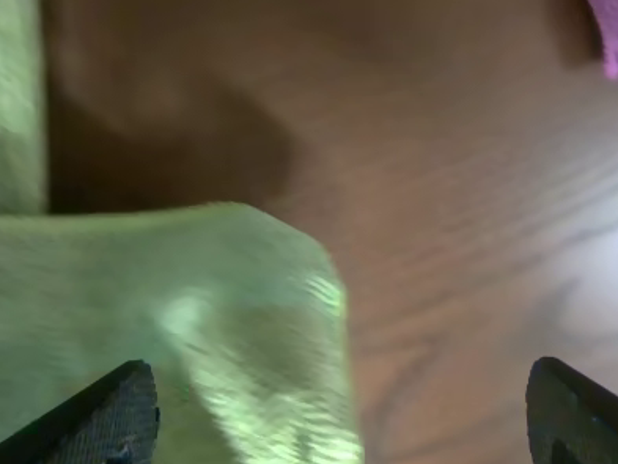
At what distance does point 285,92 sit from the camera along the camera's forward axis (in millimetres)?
163

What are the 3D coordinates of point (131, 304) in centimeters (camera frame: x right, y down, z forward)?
(-3.8, 1.5, 11.2)

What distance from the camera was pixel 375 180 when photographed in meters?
0.18

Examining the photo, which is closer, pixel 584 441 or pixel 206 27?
pixel 584 441

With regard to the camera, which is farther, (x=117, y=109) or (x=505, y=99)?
(x=505, y=99)

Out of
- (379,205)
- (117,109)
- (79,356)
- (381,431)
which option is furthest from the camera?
(381,431)

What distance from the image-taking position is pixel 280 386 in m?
0.11

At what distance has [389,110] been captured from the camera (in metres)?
0.18

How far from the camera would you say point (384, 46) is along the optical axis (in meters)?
0.17

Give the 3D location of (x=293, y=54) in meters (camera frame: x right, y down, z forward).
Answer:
(-0.005, -0.057, 0.161)

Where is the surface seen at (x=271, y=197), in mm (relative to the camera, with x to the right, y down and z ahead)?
(-12, -12, 170)

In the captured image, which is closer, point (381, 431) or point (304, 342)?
point (304, 342)

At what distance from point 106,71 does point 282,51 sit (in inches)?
2.07

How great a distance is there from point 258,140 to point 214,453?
95 mm

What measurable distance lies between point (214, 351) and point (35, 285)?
3.8cm

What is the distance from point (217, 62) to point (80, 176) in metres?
0.05

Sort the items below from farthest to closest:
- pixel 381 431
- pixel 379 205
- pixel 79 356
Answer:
pixel 381 431 > pixel 379 205 > pixel 79 356

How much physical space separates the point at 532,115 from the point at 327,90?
0.284 ft

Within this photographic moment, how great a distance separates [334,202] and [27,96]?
96 mm

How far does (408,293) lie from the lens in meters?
0.20

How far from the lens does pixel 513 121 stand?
19.3 cm

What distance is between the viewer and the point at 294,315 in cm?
12.0

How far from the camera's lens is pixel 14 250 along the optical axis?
0.347 ft
